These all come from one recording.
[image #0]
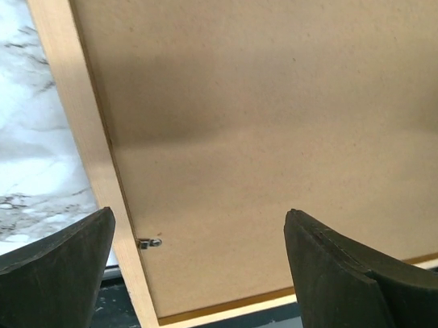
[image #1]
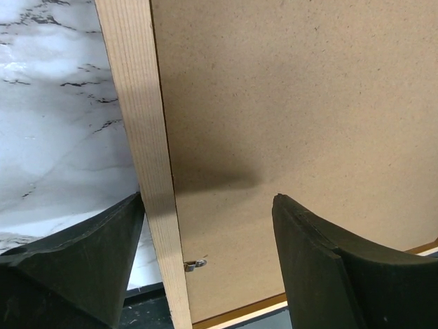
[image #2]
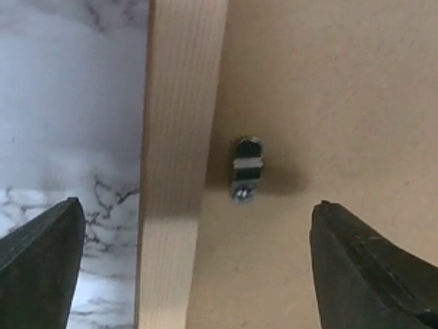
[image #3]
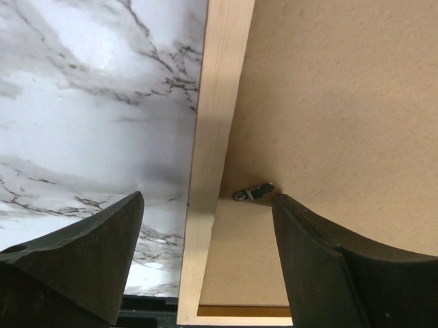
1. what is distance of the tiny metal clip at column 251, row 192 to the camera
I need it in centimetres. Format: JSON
{"result_cm": 15.2}
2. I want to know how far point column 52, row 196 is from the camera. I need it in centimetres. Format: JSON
{"result_cm": 15.5}
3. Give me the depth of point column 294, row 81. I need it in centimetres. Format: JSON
{"result_cm": 12.0}
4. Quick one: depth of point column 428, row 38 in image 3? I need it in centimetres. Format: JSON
{"result_cm": 11.5}
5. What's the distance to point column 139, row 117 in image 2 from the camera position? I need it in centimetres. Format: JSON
{"result_cm": 15.1}
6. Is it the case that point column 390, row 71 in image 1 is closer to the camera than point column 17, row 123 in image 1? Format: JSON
{"result": false}
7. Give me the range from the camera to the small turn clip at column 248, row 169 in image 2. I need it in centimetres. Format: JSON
{"result_cm": 15.9}
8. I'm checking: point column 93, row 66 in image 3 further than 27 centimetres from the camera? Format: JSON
{"result": false}
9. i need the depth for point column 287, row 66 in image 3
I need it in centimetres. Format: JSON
{"result_cm": 11.6}
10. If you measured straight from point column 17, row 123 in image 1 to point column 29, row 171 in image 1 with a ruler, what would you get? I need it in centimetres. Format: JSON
{"result_cm": 2.4}
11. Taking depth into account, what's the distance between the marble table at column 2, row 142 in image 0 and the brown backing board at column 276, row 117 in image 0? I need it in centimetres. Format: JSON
{"result_cm": 15.1}
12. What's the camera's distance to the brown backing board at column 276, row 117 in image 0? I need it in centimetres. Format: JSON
{"result_cm": 18.8}
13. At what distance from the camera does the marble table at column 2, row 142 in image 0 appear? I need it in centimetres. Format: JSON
{"result_cm": 16.3}
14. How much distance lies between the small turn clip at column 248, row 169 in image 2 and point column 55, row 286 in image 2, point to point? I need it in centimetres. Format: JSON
{"result_cm": 6.2}
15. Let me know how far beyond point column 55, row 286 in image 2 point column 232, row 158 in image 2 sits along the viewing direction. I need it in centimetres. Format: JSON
{"result_cm": 3.6}
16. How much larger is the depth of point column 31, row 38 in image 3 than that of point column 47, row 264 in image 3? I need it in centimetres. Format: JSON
{"result_cm": 4.1}
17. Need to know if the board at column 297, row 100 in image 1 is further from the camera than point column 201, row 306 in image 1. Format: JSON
{"result": false}
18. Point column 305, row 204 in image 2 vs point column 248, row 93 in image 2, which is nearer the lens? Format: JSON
{"result": "point column 248, row 93 in image 2"}
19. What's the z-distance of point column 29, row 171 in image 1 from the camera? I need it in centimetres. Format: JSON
{"result_cm": 12.1}
